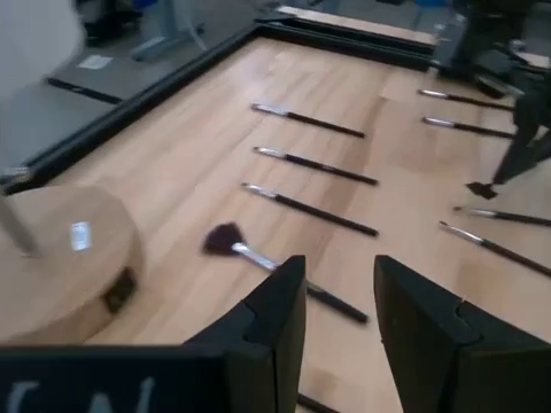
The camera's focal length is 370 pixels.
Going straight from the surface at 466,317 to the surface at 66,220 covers two hundred ninety-seven millimetres.
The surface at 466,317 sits sixty-four millimetres from the camera.
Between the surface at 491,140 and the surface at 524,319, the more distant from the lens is the surface at 491,140.
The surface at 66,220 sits two hundred ninety-two millimetres from the camera.
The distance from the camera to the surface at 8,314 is two hundred thirty-seven millimetres.
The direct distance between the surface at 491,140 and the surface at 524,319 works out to two hundred fifty-one millimetres.
